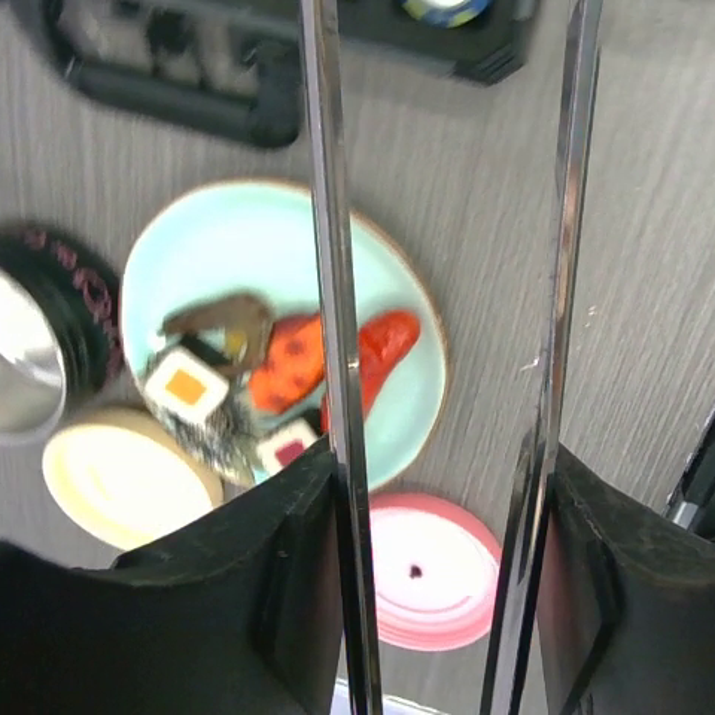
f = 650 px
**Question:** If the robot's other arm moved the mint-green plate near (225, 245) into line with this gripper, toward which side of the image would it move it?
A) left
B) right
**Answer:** B) right

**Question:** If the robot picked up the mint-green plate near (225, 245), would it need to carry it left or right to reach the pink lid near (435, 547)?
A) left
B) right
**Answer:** B) right

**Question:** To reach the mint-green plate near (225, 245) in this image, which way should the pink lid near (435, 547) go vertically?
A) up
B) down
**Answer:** A) up

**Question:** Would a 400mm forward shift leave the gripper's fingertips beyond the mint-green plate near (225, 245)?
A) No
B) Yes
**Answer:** B) Yes

